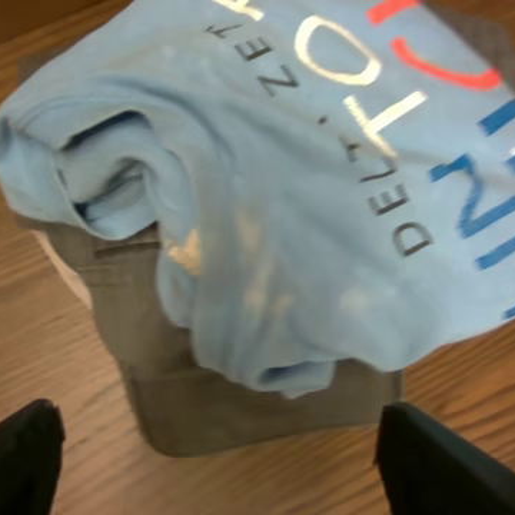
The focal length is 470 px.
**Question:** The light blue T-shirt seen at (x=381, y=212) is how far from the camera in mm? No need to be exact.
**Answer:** 188 millimetres.

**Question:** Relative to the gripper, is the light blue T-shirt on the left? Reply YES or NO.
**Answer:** NO.

